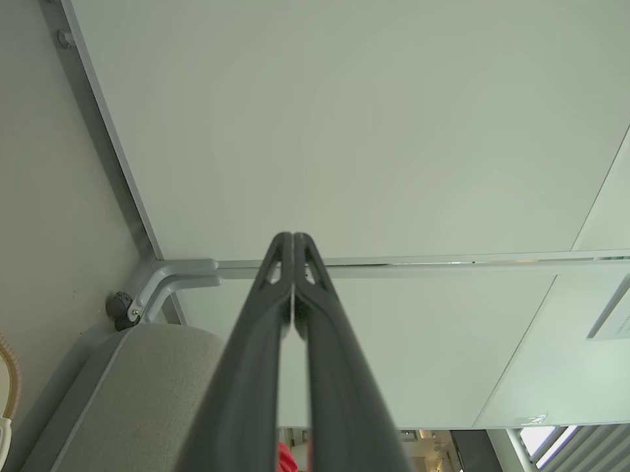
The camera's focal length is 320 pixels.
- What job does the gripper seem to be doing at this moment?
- No clear task is visible, as the gripper is just pointing toward some pale panels without visibly handling anything.
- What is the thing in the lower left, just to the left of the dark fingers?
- It's a grey, padded-looking shape with a rounded top corner, set beside a metal frame.
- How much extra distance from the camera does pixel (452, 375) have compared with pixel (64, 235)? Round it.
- about 66 cm
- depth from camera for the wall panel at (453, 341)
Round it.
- about 116 cm
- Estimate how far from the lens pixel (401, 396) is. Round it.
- about 138 cm
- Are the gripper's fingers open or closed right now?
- They look closed, with their tips pressed together.
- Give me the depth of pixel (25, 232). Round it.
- about 54 cm
